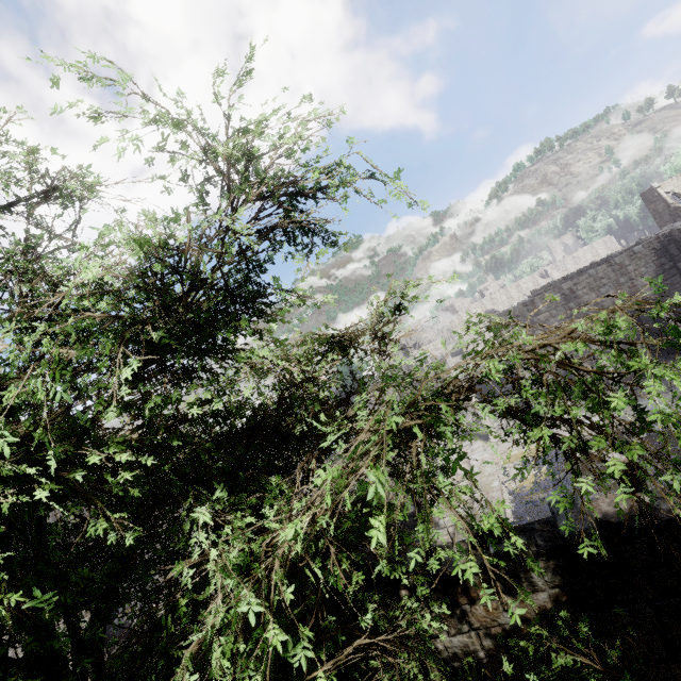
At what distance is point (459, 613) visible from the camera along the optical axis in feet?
17.3

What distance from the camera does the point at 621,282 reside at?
20.2 meters

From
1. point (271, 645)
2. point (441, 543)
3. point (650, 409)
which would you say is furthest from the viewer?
point (650, 409)

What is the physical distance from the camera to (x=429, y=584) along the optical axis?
5348 mm

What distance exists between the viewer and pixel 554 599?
4.81 meters

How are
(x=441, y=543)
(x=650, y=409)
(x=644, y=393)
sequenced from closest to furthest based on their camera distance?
(x=441, y=543), (x=650, y=409), (x=644, y=393)

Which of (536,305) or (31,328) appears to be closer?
(31,328)

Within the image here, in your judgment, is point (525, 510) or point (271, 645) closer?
point (271, 645)

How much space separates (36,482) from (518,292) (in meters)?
73.5

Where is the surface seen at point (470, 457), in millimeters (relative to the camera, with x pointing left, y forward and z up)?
(-7417, 19375, -6630)

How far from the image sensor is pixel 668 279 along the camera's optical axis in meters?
19.4

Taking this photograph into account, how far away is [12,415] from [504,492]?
17550mm

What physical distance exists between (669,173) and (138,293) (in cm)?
8993

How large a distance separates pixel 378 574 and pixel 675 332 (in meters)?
6.08

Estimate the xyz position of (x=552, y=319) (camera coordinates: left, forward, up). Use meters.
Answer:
(-13.45, 21.58, 1.31)

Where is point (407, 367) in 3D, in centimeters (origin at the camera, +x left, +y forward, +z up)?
(-677, 3469, -276)

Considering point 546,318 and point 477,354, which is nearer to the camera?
point 477,354

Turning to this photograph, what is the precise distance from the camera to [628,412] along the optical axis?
16.0m

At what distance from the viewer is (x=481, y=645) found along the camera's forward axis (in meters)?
5.21

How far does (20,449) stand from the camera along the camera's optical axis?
2258 mm

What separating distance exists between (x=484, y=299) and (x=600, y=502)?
226ft

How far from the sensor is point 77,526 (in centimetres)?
266

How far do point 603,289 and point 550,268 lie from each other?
58.6m
